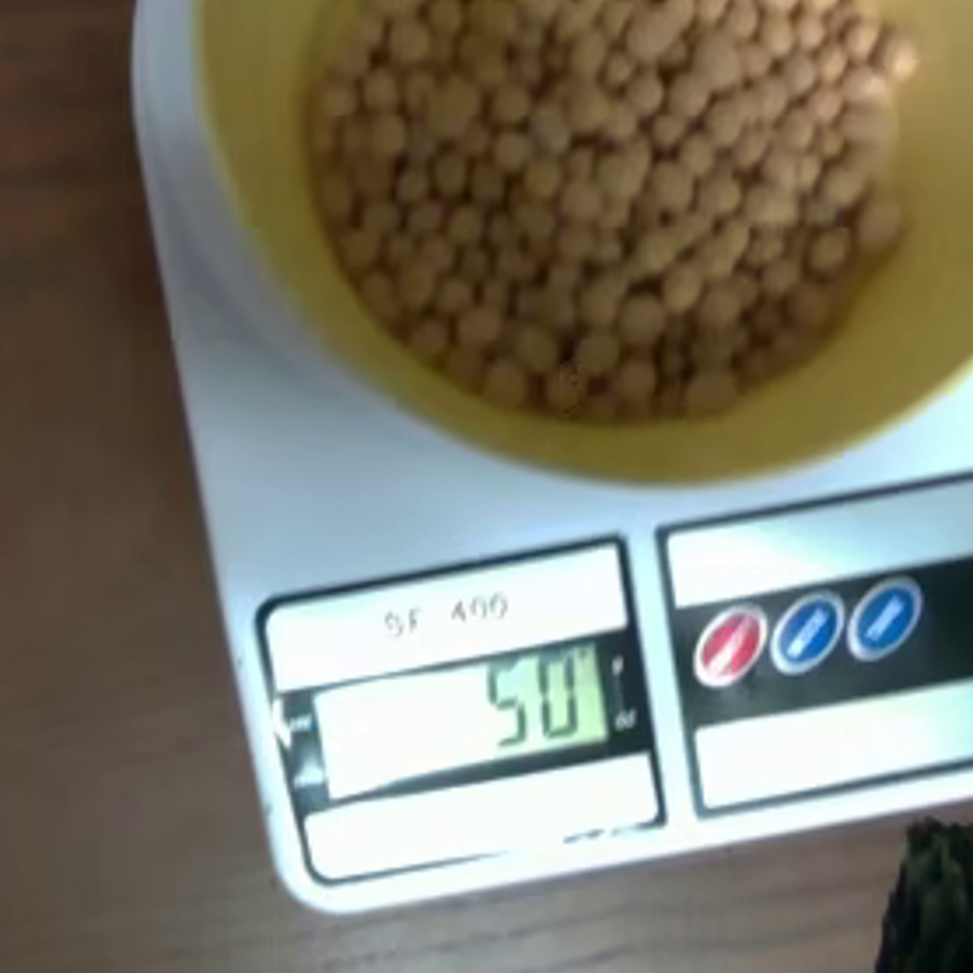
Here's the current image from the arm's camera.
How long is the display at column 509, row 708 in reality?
52mm
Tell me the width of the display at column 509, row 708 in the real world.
18mm
